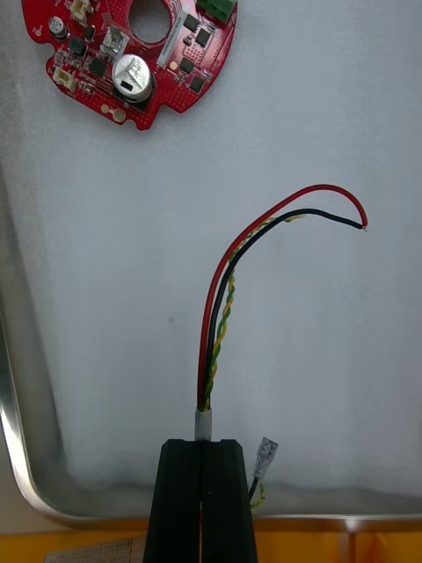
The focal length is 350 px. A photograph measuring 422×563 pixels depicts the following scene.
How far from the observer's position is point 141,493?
0.211 meters

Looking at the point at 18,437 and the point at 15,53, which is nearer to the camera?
the point at 15,53

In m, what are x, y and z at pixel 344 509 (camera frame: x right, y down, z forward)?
(0.080, 0.129, 0.194)

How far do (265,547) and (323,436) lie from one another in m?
0.077

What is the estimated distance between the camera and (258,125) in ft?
0.553

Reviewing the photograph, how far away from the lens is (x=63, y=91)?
15.7cm

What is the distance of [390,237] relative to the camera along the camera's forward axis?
18.1 centimetres

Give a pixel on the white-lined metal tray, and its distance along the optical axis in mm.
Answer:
[317,123], 168 mm

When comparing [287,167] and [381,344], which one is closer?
[287,167]

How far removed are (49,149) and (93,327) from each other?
97 millimetres

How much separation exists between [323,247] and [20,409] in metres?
0.185

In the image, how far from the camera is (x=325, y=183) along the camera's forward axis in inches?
6.87

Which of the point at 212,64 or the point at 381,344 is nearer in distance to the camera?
the point at 212,64

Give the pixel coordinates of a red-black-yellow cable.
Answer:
[209,306]

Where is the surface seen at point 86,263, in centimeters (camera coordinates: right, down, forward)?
(-6.3, -1.0, 18.8)

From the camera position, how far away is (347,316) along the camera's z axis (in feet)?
0.628

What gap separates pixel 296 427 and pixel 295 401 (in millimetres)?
18

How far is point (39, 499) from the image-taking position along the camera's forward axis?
0.195 m

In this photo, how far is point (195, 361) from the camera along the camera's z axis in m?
0.200
